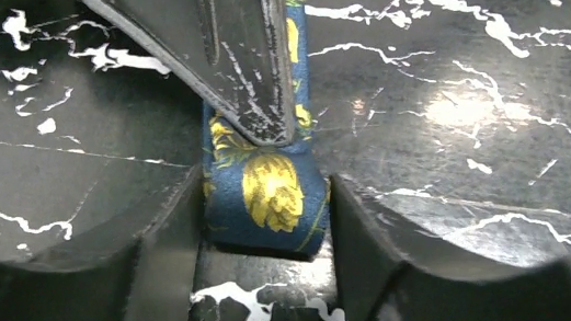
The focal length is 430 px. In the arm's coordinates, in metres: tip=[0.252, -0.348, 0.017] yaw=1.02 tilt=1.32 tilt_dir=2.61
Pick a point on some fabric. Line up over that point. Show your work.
Fabric: at (267, 194)
Spot straight below the gripper: (270, 182)
Gap right in the image: about 0.000 m
Gap up in the image: about -0.010 m
Image right, in the arm's axes = (cos(yaw), sin(yaw)) = (cos(1.02), sin(1.02)) = (0.523, 0.852)
Image up, in the arm's axes = (-sin(yaw), cos(yaw)) = (-0.852, 0.523)
Move = gap right * image right + gap up * image up = 0.000 * (0.523, 0.852) + (-0.010) * (-0.852, 0.523) = (0.009, -0.005) m
Target = tip + move = (0.252, -0.348) + (0.009, -0.005) = (0.261, -0.353) m
Distance to move = sqrt(0.009^2 + (-0.005)^2) = 0.010 m
Lined up to begin with (within 0.02 m)? 0.010 < 0.02, so yes
